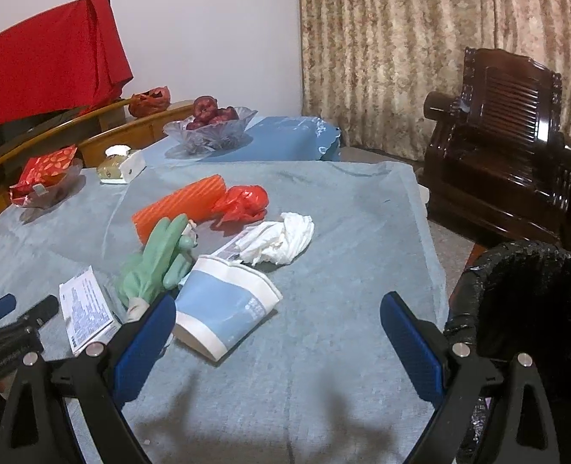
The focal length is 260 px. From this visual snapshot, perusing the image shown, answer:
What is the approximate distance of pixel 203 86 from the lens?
1.63 m

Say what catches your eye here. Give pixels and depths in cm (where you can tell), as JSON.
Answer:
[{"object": "crumpled tissue", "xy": [282, 239], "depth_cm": 27.0}, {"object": "black-lined bin", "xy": [543, 298]}]

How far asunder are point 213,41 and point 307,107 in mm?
1155

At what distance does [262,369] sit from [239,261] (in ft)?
0.40

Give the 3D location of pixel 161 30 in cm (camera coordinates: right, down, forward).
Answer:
(-81.2, -132.8, 119.8)

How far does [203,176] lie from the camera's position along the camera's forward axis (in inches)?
19.27

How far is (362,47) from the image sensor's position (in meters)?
1.68

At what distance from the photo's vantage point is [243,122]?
61.3 cm

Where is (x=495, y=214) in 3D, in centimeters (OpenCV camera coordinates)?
(92.6, -7.0, 87.6)

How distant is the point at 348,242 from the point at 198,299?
0.18 metres

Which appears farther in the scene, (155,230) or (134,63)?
(134,63)

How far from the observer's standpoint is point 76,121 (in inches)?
32.60

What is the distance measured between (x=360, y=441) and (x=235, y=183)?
1.359 ft

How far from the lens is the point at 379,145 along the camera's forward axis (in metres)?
2.04

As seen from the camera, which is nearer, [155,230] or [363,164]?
[155,230]

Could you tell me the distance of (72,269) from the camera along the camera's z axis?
11.31 inches

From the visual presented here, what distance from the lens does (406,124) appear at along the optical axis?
1784mm

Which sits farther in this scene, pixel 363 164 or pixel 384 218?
pixel 363 164
